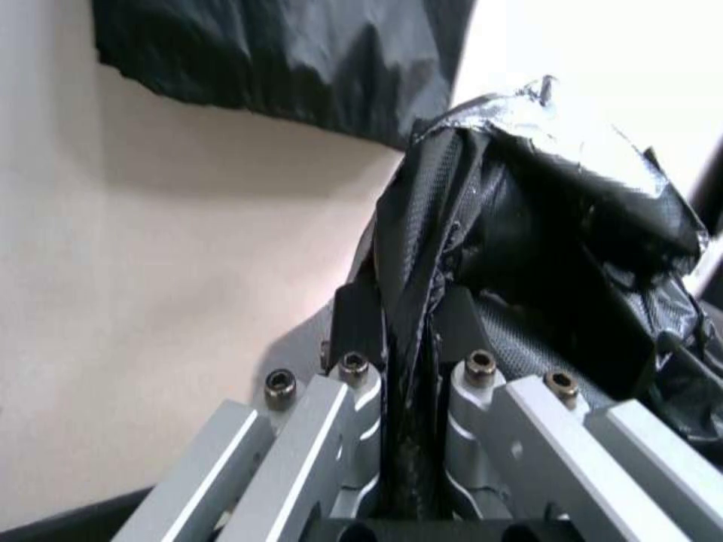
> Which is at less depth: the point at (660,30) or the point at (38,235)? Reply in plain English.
The point at (38,235) sits closer.
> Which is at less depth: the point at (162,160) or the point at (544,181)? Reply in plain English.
The point at (544,181) sits closer.
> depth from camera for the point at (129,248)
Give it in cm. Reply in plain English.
Somewhere near 29.3 centimetres.
